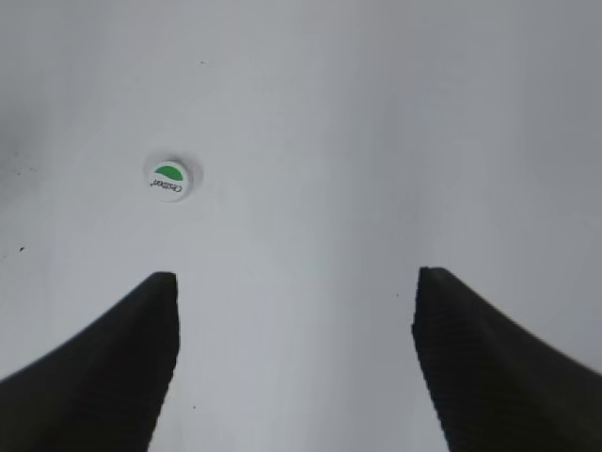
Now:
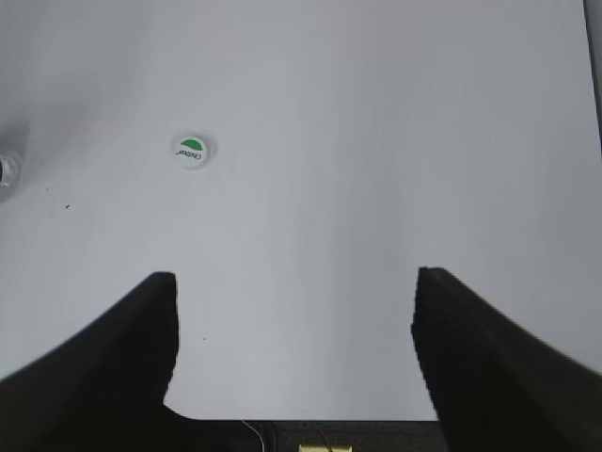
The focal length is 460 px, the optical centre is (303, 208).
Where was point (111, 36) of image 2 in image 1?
[55, 22]
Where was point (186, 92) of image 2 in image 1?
[158, 100]
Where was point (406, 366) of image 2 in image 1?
[432, 434]
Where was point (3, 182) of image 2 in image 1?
out of view
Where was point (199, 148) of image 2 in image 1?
[179, 177]
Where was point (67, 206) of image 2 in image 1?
[21, 249]
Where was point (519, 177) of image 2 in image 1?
[583, 207]
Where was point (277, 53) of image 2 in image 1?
[273, 43]
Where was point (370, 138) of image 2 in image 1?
[394, 158]
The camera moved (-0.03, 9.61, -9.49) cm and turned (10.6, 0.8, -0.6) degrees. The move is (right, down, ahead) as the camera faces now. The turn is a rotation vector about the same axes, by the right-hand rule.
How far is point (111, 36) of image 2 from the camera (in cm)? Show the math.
Match in image 1: (55, 22)
Lens distortion: small
Corrected for the turn = (55, 22) rotated by (-10.6, -0.8, 0.6) degrees = (62, 112)
Parallax in y = 112 - 36 = 76 px
Pixels from centre = 112 - 208 = -96 px
Depth = (focal length · move down - pixels from centre · move ahead) / parallax = (460 · 9.61 - (-96) · (-9.49)) / 76 = (4420.6 - 911.04) / 76 = 3509.56 / 76 = 46.2 cm
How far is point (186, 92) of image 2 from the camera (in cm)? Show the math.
Match in image 1: (158, 100)
Lens distortion: small
Corrected for the turn = (158, 100) rotated by (-10.6, -0.8, 0.6) degrees = (155, 185)
Parallax in y = 185 - 92 = 93 px
Pixels from centre = 185 - 208 = -23 px
Depth = (focal length · move down - pixels from centre · move ahead) / parallax = (460 · 9.61 - (-23) · (-9.49)) / 93 = (4420.6 - 218.27) / 93 = 4202.33 / 93 = 45.2 cm
